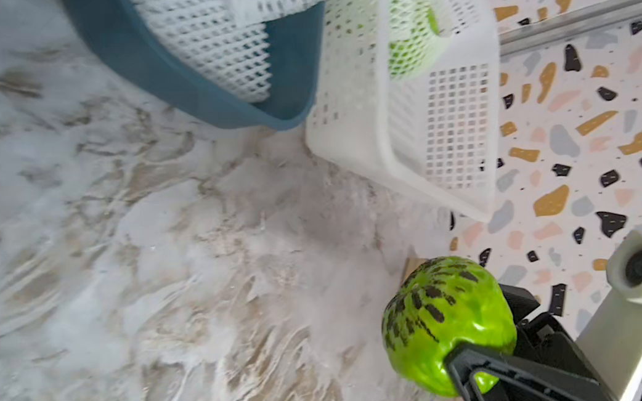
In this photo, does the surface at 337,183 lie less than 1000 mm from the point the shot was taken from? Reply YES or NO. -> YES.
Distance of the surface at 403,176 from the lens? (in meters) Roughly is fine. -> 0.35 m.
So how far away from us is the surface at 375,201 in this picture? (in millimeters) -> 527 mm.
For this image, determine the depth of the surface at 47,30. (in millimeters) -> 237 mm.
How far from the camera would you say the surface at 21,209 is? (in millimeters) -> 213 mm.
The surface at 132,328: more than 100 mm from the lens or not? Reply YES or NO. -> YES.
